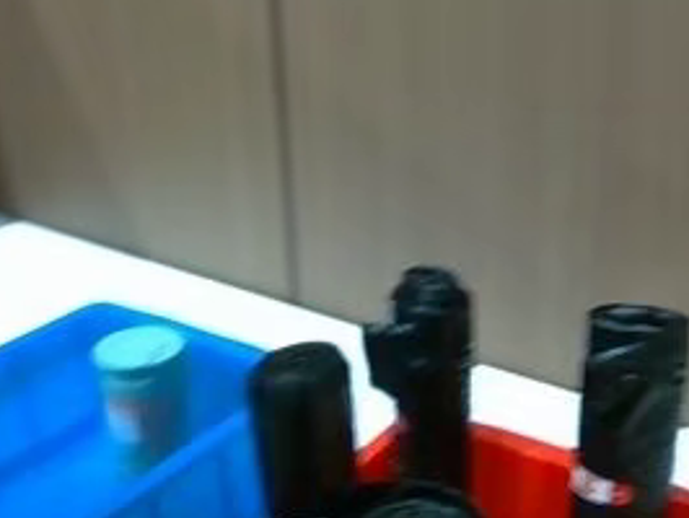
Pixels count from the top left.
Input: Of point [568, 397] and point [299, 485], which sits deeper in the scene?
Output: point [568, 397]
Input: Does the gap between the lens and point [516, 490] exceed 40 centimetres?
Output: yes
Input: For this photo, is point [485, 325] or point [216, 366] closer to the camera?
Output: point [216, 366]
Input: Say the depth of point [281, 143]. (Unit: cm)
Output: 76.6 centimetres
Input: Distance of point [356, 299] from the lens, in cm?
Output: 77.7 centimetres
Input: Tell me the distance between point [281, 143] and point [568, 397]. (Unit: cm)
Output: 27.9 centimetres
